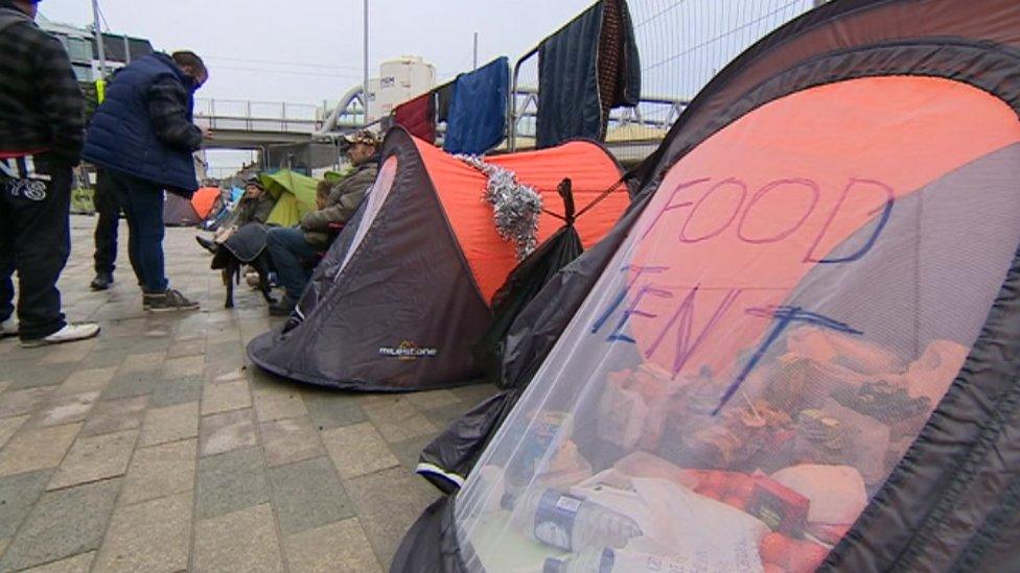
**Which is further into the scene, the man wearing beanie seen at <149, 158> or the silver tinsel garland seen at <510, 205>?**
The man wearing beanie

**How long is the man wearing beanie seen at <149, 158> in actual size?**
1.49 m

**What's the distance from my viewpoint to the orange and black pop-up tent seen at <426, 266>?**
2.90 m

